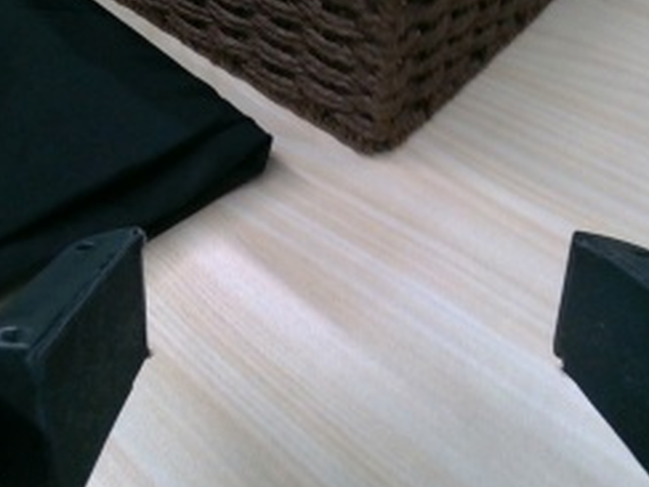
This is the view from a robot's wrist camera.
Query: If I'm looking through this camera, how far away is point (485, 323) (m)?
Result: 0.188 meters.
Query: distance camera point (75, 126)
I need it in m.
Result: 0.200 meters.
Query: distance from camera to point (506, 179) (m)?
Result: 0.223 meters.
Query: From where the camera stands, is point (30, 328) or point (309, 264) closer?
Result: Point (30, 328).
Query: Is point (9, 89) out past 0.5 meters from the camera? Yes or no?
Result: No.
